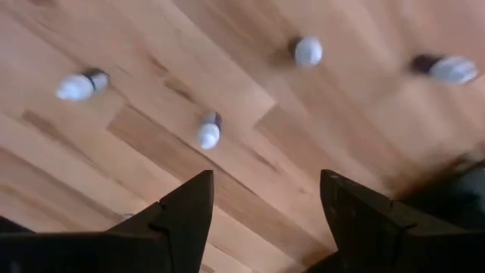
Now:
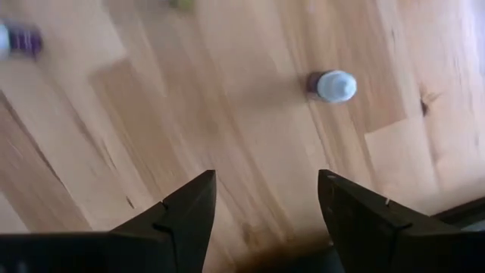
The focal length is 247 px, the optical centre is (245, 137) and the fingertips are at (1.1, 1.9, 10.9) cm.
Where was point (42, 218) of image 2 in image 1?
[254, 218]
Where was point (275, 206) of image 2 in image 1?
[405, 158]
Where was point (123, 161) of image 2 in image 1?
[291, 168]
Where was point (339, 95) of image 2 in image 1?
[458, 79]
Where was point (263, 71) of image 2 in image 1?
[375, 73]
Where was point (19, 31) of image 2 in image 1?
[208, 116]
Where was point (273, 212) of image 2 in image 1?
[404, 162]
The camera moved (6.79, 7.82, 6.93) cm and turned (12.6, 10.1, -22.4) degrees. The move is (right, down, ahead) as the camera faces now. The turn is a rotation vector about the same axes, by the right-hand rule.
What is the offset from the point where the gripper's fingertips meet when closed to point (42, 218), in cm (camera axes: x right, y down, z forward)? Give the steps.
Match in image 1: (254, 218)
Lens distortion: small
Corrected for the turn = (254, 218) rotated by (-12.6, -10.1, 22.4) degrees = (163, 273)
Disparity in x = 163 − 42 = 121 px
Pixels from centre = 163 − 245 = -82 px
Depth = (focal length × move right − pixels from centre × move ahead) ÷ disparity = (247 × 6.79 − (-82) × 6.93) ÷ 121 = (1677.13 − (-568.26)) ÷ 121 = 2245.39 ÷ 121 = 18.6 cm
Right of the camera ≈ -15.5 cm
Down from the camera ≈ 6.2 cm
Offset = (right, down, depth) − fingertips = (-15.5, 6.2, 18.6) − (1.1, 1.9, 10.9) = (-16.6, 4.3, 7.7) cm
Between the fingers? no
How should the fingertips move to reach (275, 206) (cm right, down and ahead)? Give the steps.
Match in image 1: (405, 158)
Lens distortion: small
Corrected for the turn = (405, 158) rotated by (-12.6, -10.1, 22.4) degrees = (329, 260)
Disparity in x = 329 − 275 = 54 px
Pixels from centre = 329 − 245 = 84 px
Depth = (focal length × move right − pixels from centre × move ahead) ÷ disparity = (247 × 6.79 − 84 × 6.93) ÷ 54 = (1677.13 − 582.12) ÷ 54 = 1095.01 ÷ 54 = 20.3 cm
Right of the camera = (x − centre x) × depth ÷ focal length = (275 − 245) × 20.3 ÷ 247 = 2.5 cm
Down from the camera = (y − centre y) × depth ÷ focal length = (206 − 137) × 20.3 ÷ 247 = 5.7 cm
Offset = (right, down, depth) − fingertips = (2.5, 5.7, 20.3) − (1.1, 1.9, 10.9) = (1.4, 3.8, 9.4) cm
Between the fingers? no
